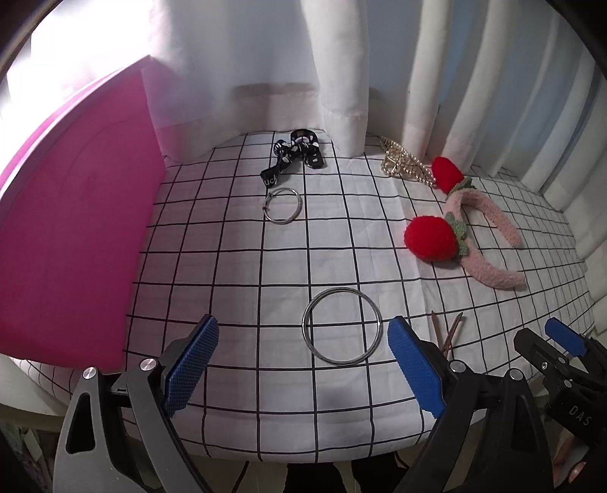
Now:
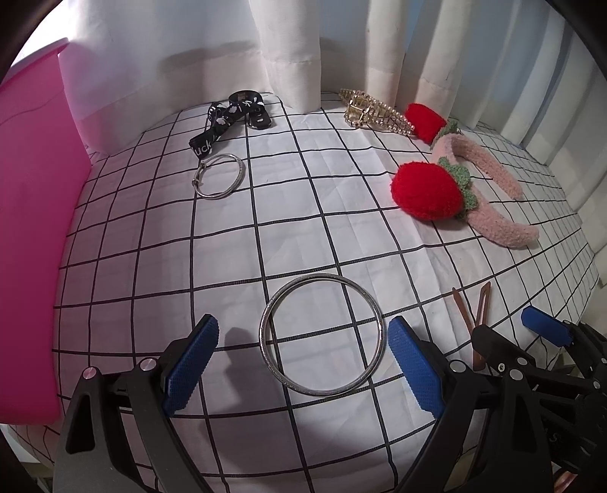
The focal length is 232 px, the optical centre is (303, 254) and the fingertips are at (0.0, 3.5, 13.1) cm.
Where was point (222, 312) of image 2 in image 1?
[279, 303]
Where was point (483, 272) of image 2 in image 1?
[463, 303]
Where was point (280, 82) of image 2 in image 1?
[334, 129]
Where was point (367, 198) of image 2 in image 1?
[386, 239]
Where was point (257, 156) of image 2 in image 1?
[311, 193]
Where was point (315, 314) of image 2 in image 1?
[339, 313]
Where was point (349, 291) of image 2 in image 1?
[363, 302]
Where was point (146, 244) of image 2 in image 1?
[224, 249]
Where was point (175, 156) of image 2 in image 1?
[246, 179]
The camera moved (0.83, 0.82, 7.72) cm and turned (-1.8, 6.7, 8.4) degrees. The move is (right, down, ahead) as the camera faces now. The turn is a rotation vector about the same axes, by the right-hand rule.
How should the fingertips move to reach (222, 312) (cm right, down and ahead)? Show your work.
Match in image 1: (279, 303)
Lens distortion: too large to triangulate
Depth by eye ≈ 12.6 cm
Right of the camera ≈ -4.7 cm
Down from the camera ≈ 3.4 cm
Offset = (right, down, depth) − fingertips = (-4.7, 3.4, 12.6) − (0.0, 3.5, 13.1) = (-4.7, -0.1, -0.5) cm
Would closing now pinch that exact spot? maybe
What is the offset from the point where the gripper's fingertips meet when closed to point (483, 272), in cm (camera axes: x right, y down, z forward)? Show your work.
Match in image 1: (463, 303)
Lens distortion: large, but it mostly cancels out here
Corrected for the turn = (463, 303) rotated by (1.8, -6.7, -8.4) degrees = (430, 272)
Shift in x = 430 − 483 = -53 px
Pixels from centre = 430 − 303 = 127 px
Depth = (focal length × move right − pixels from centre × move ahead) / shift = (232 × 0.83 − 127 × 7.72) / (-53) = (192.56 − 980.44) / (-53) = -787.88 / (-53) = 14.9 cm
Right of the camera ≈ 14.9 cm
Down from the camera ≈ 1.5 cm
Offset = (right, down, depth) − fingertips = (14.9, 1.5, 14.9) − (0.0, 3.5, 13.1) = (14.9, -2.0, 1.8) cm
Would closing now pinch that exact spot? no
